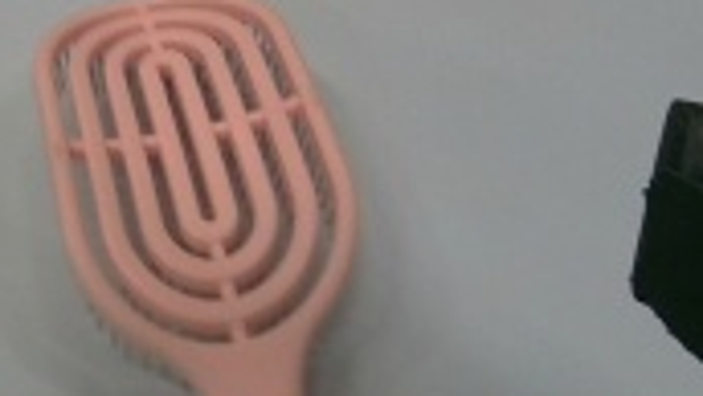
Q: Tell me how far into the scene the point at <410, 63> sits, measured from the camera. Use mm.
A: The point at <410, 63> sits about 292 mm away.
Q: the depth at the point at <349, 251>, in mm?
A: 217 mm.
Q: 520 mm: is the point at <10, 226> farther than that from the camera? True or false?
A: False
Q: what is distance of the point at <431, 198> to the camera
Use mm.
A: The camera is 266 mm from the point at <431, 198>.
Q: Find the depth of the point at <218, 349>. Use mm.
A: The point at <218, 349> sits about 206 mm away.
